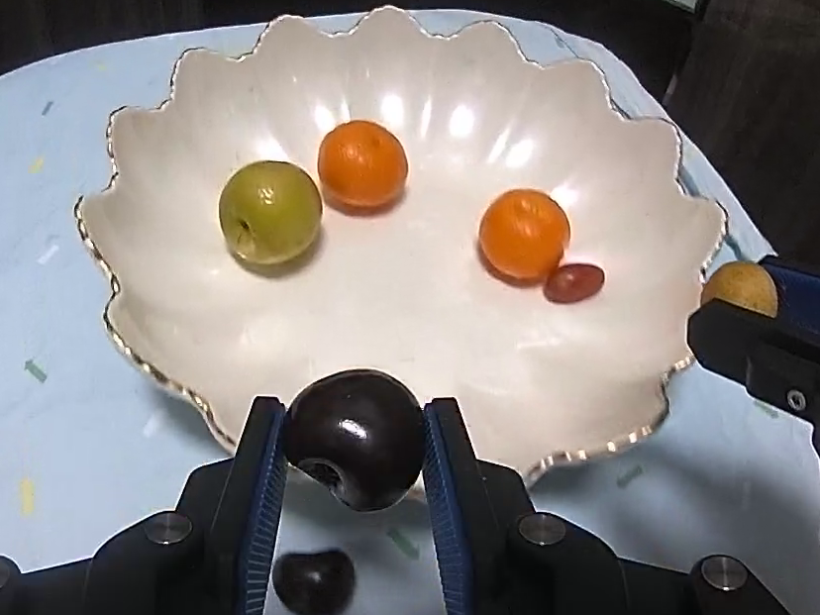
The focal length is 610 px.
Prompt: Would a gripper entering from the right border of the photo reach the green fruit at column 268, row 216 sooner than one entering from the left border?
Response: no

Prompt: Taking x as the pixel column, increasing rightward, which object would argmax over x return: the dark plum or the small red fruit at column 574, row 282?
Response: the small red fruit

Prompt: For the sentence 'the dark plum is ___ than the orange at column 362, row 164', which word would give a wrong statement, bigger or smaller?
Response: bigger

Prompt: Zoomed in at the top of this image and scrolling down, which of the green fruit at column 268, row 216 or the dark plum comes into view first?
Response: the green fruit

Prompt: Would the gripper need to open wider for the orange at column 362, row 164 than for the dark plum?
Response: yes

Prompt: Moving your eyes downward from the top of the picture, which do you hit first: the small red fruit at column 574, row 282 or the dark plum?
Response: the small red fruit

